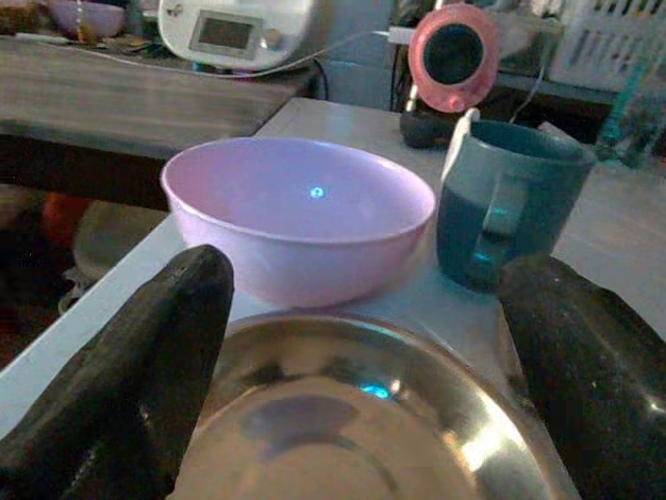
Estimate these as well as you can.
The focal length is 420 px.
The camera's distance to the spot at column 399, row 32 comes out to 69.7 cm.
The spot at column 652, row 207 has a depth from the camera of 44.4 cm.
The camera is separated from the spot at column 325, row 445 by 15.8 cm.
The depth of the spot at column 297, row 447 is 15.6 cm.
Weighing the spot at column 478, row 427 against the spot at column 557, row 321 for camera distance, the nearer is the spot at column 557, row 321.
